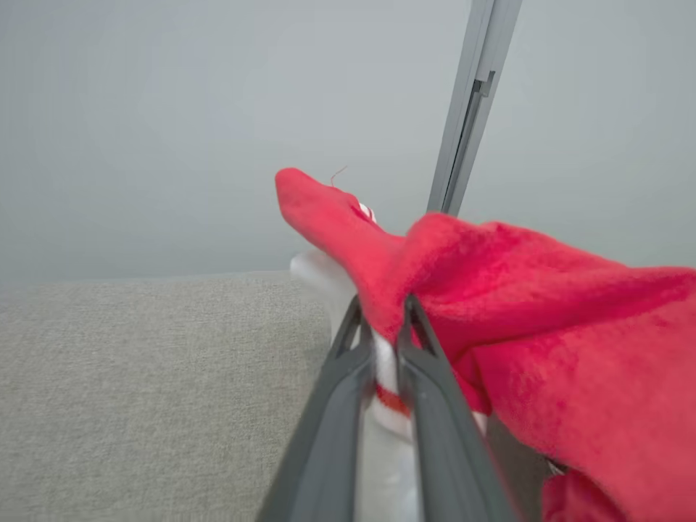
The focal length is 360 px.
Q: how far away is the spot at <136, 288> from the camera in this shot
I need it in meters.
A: 0.296 m
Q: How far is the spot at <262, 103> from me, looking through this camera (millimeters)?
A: 482 mm
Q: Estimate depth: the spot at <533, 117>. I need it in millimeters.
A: 539 mm
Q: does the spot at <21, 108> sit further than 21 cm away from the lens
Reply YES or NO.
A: YES
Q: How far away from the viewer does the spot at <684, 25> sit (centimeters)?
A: 47.0 cm
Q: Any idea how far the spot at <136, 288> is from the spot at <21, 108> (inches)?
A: 13.2 in
